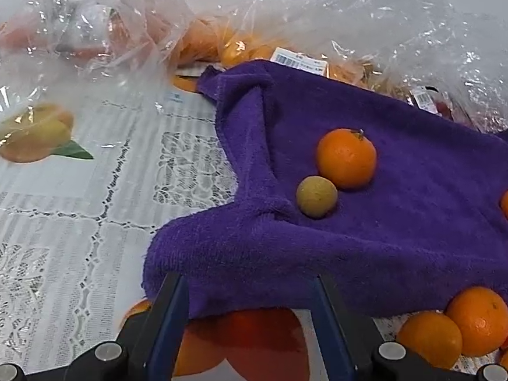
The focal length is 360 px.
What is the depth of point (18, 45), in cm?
19.1
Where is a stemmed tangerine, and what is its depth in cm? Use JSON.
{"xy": [346, 159], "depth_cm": 22.8}
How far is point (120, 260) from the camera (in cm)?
16.1
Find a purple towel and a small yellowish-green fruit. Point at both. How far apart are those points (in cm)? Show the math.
Purple towel: at (401, 196), depth ≈ 26.0 cm
Small yellowish-green fruit: at (316, 197), depth ≈ 20.6 cm
Gap across the image ≈ 7.8 cm
Depth gap = 26.0 − 20.6 = 5.4 cm
Total distance = √(gap across the image² + depth gap²) = √(7.8² + 5.4²) = 9.5 cm
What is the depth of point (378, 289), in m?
0.17
